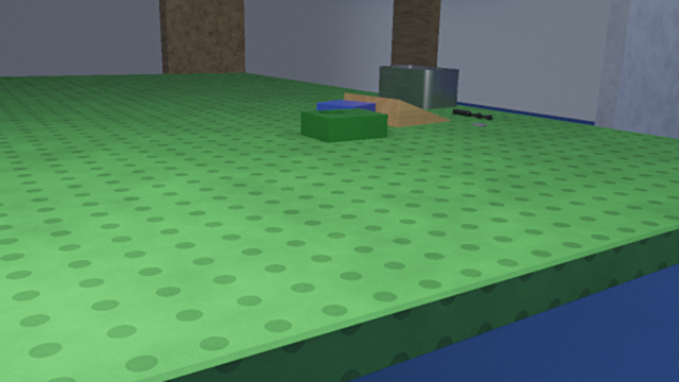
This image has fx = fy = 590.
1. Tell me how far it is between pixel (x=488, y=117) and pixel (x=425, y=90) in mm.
Roughly 146 mm
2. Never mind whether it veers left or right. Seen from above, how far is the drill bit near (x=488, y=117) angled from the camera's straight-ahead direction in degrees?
Roughly 32 deg
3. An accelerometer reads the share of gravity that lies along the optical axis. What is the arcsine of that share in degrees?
Roughly 15 deg
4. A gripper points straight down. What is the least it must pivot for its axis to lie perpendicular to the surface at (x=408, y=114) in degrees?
Roughly 90 deg
